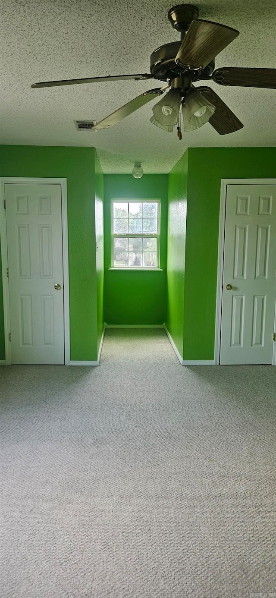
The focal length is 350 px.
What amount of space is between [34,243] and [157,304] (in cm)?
254

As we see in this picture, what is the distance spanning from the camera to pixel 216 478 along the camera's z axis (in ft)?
7.13

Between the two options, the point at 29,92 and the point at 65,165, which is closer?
the point at 29,92

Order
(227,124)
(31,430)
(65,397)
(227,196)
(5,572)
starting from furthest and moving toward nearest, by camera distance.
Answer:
(227,196) > (65,397) > (31,430) > (227,124) > (5,572)

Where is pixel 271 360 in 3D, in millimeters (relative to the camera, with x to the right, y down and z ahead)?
(1569, 730, 4164)

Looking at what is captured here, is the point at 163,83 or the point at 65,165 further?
the point at 65,165

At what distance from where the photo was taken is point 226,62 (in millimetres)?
2033

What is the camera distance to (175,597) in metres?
1.44

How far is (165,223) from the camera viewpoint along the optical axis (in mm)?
5691

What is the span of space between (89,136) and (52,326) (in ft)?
6.75

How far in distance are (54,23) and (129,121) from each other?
4.36ft

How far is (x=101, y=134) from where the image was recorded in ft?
11.0

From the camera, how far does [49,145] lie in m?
3.73

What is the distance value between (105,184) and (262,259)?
9.36 feet

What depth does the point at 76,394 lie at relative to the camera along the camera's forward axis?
334cm

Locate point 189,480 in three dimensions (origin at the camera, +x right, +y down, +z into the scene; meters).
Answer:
(0.32, 1.11, 2.15)

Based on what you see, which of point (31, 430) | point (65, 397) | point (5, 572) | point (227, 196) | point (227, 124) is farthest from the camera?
point (227, 196)

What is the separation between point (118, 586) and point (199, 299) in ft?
9.62

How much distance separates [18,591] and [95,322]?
2737mm

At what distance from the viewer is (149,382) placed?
3.67 m

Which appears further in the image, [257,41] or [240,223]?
[240,223]

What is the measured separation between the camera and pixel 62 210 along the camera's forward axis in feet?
12.7

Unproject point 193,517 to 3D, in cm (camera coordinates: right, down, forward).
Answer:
(29, 116, 187)
